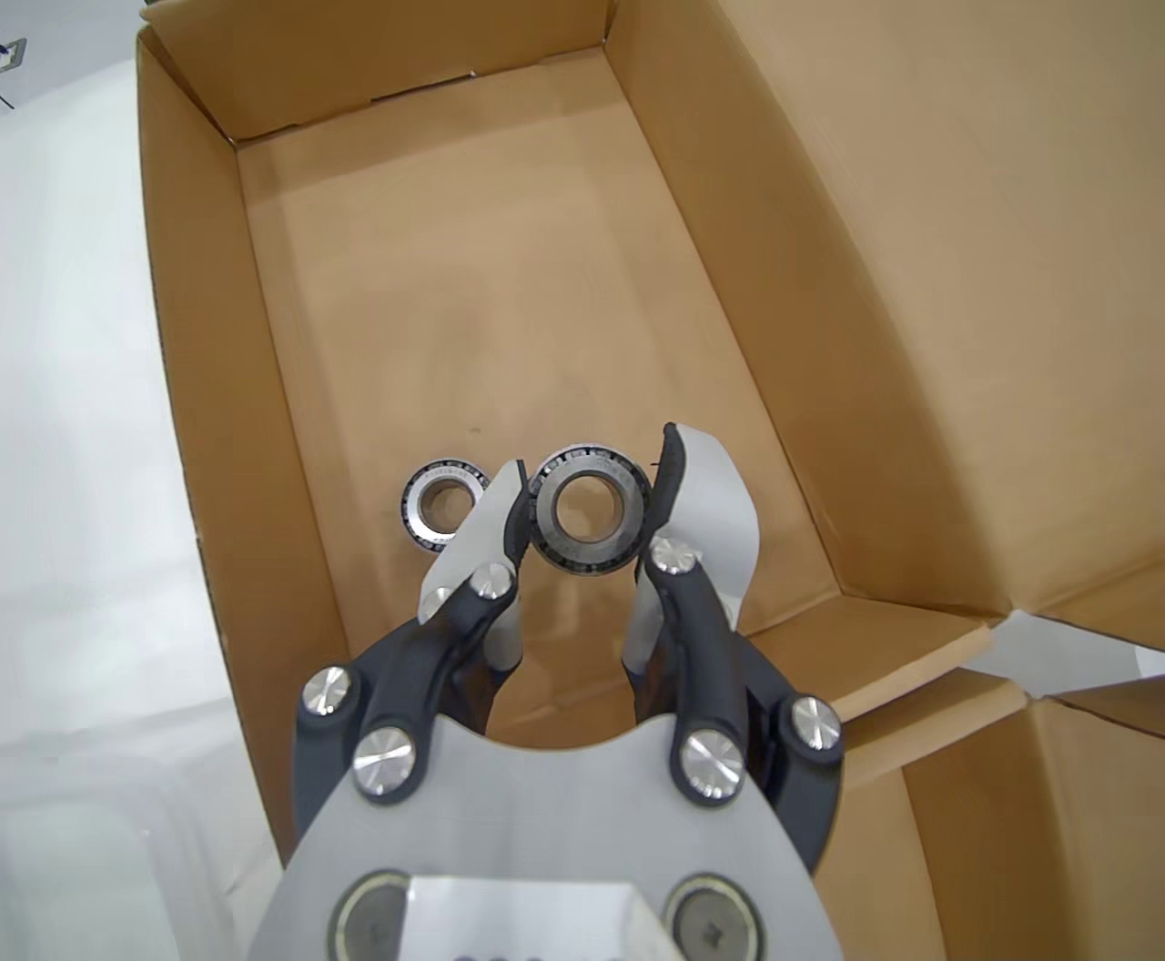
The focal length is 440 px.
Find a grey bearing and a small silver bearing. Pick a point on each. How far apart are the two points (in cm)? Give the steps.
Grey bearing: pixel (604, 555), depth: about 12.2 cm
Small silver bearing: pixel (434, 479), depth: about 16.9 cm
Gap in the image plane: about 6.5 cm
Depth gap = 16.9 - 12.2 = 4.7 cm
Straight-line distance = sqrt(gap in the image plane^2 + depth gap^2) = sqrt(6.5^2 + 4.7^2) = 8.0 cm
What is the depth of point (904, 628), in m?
0.13
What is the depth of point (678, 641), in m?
0.07
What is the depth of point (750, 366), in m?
0.19
